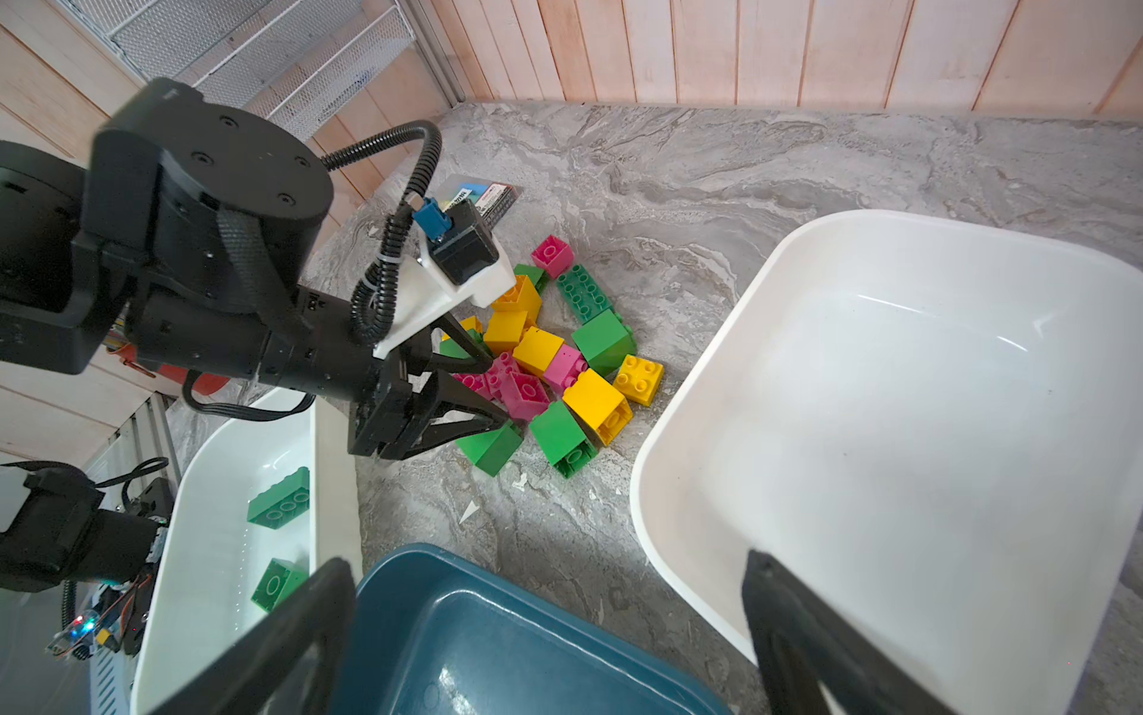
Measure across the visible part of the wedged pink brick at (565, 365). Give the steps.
Real size ≈ 3.4 cm
Edges: (549, 384), (579, 352)
Size in pixels = √((579 − 549)² + (384 − 352)²) = 44 px
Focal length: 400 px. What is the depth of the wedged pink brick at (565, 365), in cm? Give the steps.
Depth = focal length × real size / size in pixels = 400 × 3.4 / 44 = 30.9 cm
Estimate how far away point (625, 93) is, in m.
0.570
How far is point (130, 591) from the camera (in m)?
0.414
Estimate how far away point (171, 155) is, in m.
0.135
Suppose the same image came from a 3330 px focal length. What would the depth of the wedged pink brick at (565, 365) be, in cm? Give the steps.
Depth = focal length × real size / size in pixels = 3330 × 3.4 / 44 = 257.3 cm
